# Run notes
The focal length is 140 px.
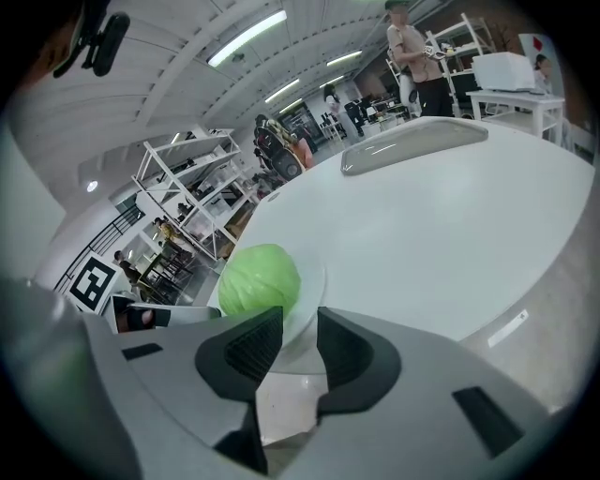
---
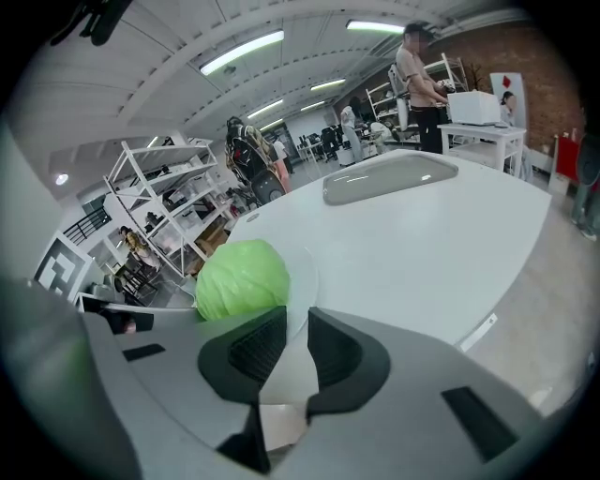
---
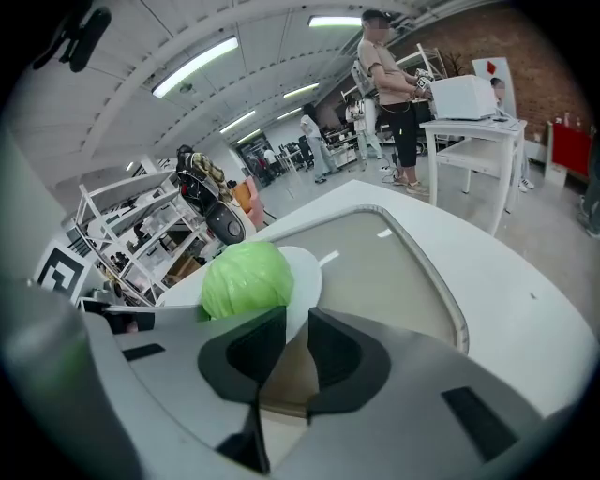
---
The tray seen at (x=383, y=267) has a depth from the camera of 5.3 inches.
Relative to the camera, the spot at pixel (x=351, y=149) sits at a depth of 112.6 inches.
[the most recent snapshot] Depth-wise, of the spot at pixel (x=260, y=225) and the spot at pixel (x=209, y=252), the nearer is the spot at pixel (x=260, y=225).
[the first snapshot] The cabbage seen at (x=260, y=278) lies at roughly 4.6 inches from the camera.
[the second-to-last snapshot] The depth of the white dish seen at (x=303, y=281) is 7.7 inches.
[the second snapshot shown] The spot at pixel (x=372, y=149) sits 115.4 inches from the camera.
